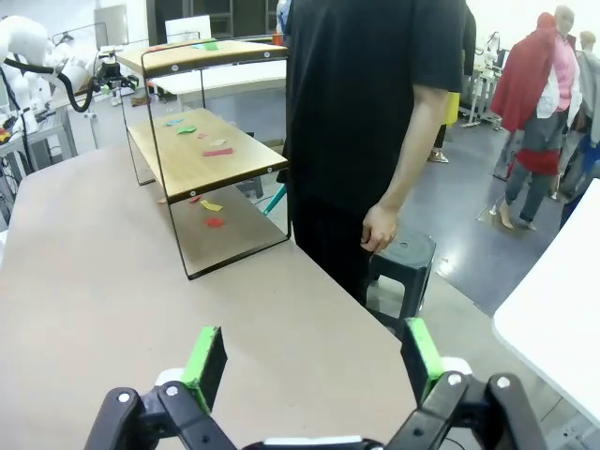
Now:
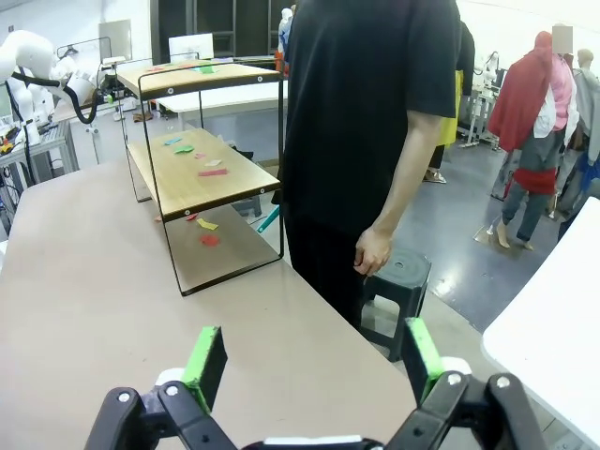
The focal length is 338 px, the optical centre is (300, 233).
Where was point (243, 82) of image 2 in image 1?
[249, 59]
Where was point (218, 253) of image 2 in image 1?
[224, 235]
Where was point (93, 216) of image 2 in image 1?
[94, 201]
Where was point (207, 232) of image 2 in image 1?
[212, 213]
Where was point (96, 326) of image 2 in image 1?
[100, 314]
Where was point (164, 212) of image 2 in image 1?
[169, 193]
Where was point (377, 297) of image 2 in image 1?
[381, 277]
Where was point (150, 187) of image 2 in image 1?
[154, 168]
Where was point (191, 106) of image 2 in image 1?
[191, 87]
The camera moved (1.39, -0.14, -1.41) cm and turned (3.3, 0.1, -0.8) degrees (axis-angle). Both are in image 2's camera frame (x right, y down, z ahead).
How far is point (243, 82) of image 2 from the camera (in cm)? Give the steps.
Match in image 1: (249, 59)
Lens distortion: too large to triangulate
Estimated depth ≈ 44.9 cm
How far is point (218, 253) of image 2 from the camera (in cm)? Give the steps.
Match in image 1: (224, 235)
Lens distortion: small
Without the rotation = (224, 235) rotated by (-3.3, -0.1, 0.8) degrees = (223, 253)
Shift in x = 223 − 218 = 5 px, too small to triangulate
Estimated depth ≈ 65.7 cm
